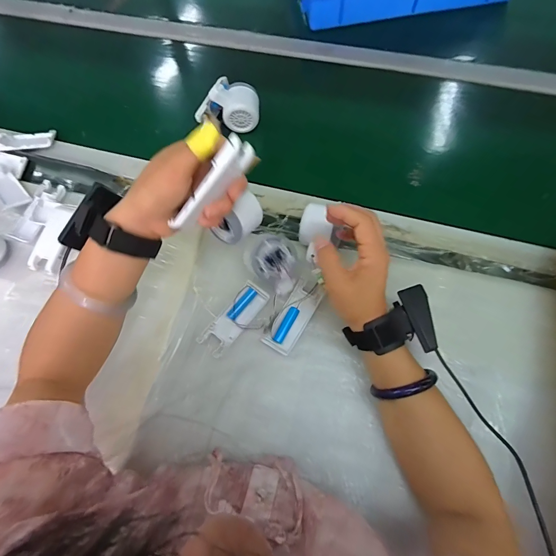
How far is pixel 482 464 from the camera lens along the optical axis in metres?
0.305

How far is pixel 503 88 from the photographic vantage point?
56.9 centimetres

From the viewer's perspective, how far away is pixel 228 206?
33.3cm

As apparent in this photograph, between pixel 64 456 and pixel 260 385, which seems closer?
pixel 64 456

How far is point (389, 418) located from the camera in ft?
1.201

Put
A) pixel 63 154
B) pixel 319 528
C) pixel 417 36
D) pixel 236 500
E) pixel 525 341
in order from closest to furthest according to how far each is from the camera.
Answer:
pixel 319 528 < pixel 236 500 < pixel 525 341 < pixel 63 154 < pixel 417 36

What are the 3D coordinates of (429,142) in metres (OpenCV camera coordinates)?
(0.310, -0.276, 0.664)

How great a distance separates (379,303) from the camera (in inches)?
13.39

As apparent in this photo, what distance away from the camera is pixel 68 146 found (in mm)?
571

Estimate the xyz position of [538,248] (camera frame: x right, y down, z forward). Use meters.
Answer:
(0.350, -0.040, 0.436)

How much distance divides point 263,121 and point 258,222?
482mm

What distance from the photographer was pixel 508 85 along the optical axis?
1.823ft

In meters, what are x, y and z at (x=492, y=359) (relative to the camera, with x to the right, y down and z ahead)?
(0.261, 0.099, 0.395)

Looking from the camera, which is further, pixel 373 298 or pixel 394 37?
pixel 394 37

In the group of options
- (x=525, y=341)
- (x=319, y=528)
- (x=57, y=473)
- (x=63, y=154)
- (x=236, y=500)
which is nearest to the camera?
(x=57, y=473)

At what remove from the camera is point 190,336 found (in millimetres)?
432

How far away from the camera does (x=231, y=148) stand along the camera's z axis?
0.931ft

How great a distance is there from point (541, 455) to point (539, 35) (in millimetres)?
733

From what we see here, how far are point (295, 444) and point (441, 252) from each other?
31.5 cm

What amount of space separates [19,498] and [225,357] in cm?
23.6

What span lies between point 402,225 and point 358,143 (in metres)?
0.368

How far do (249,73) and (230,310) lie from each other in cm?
60.1

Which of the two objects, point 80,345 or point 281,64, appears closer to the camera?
point 80,345
